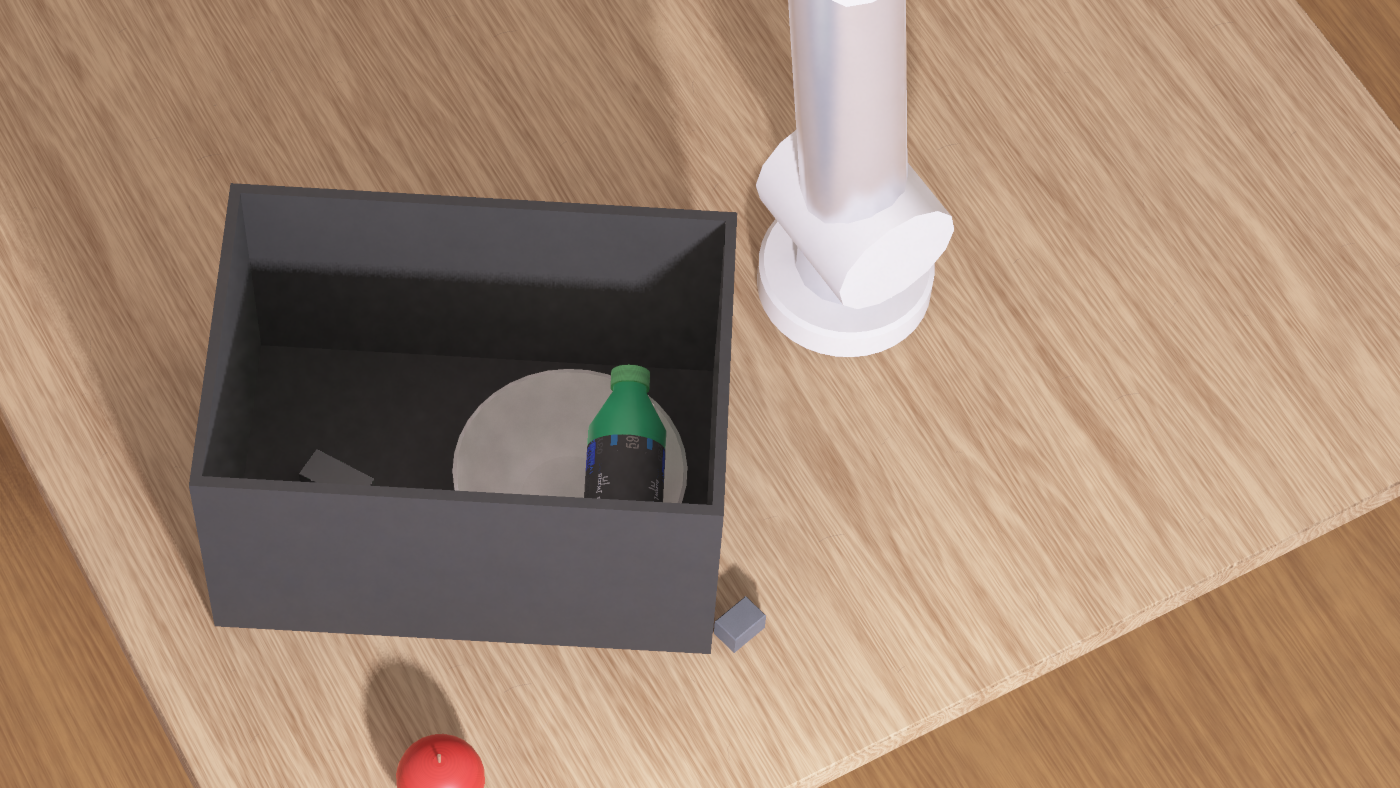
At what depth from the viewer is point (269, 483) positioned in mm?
2411

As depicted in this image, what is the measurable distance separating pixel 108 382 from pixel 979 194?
2.402 ft

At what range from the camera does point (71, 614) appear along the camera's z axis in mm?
3301

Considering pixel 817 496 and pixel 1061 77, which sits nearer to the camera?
pixel 817 496

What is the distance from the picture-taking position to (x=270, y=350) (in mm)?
2721

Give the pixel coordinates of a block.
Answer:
(739, 624)

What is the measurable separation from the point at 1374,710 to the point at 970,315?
0.785 m

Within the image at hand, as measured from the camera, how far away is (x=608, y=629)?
257.2 centimetres

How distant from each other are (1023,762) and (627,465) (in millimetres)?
858

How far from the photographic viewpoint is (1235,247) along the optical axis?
2812 mm

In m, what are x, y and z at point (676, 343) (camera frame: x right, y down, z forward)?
(-0.019, -0.040, 2.693)

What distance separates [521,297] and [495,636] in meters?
0.266

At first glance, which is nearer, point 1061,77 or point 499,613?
point 499,613

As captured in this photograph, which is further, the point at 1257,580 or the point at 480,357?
the point at 1257,580

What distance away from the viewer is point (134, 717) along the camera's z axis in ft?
10.655

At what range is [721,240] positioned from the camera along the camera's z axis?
256.4 cm

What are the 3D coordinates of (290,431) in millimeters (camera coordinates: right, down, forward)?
(-324, 30, 2683)

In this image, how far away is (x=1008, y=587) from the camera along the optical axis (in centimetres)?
264.0
